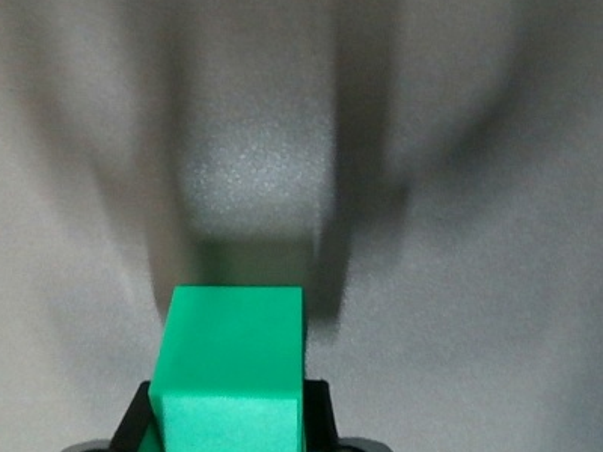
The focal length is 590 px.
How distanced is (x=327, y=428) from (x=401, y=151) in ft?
0.215

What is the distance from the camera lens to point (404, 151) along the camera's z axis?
0.138 m

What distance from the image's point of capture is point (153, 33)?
4.70 inches

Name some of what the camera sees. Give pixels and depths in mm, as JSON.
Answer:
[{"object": "green cube", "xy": [231, 362], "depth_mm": 140}]

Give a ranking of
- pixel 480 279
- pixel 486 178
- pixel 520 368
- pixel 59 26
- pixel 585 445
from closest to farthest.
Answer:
pixel 59 26, pixel 486 178, pixel 480 279, pixel 520 368, pixel 585 445

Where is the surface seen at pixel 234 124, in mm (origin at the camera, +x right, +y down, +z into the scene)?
(-16, -23, 133)

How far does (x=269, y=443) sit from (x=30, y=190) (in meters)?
0.086

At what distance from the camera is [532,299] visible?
0.551ft

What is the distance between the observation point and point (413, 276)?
163 millimetres

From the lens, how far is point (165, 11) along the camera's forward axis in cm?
11.6

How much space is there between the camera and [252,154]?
0.138 meters

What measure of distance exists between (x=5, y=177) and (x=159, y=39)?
0.183ft

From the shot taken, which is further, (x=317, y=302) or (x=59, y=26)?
(x=317, y=302)

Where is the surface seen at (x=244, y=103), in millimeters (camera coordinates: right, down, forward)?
(-13, -28, 130)

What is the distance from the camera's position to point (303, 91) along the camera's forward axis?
12.8cm

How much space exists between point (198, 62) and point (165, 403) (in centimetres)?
7.7

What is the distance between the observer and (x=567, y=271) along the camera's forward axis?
16.2 cm

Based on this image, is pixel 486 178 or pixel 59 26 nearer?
pixel 59 26
